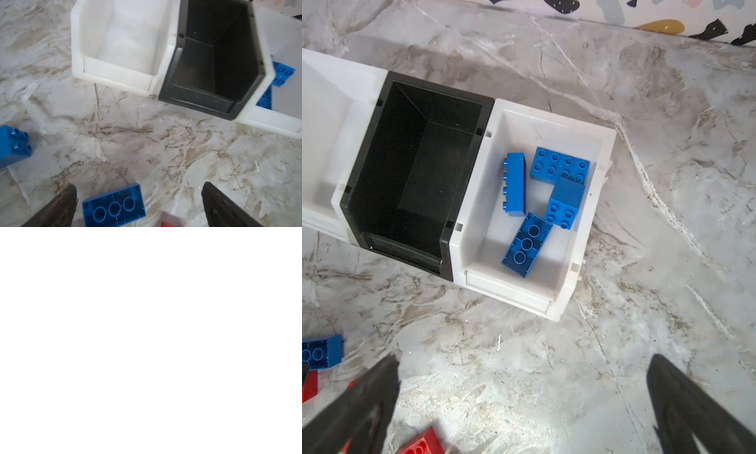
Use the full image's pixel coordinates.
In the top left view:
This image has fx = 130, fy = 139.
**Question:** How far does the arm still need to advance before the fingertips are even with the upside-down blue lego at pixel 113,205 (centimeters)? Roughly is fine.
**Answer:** 3 cm

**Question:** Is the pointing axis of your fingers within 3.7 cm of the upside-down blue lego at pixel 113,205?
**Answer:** No

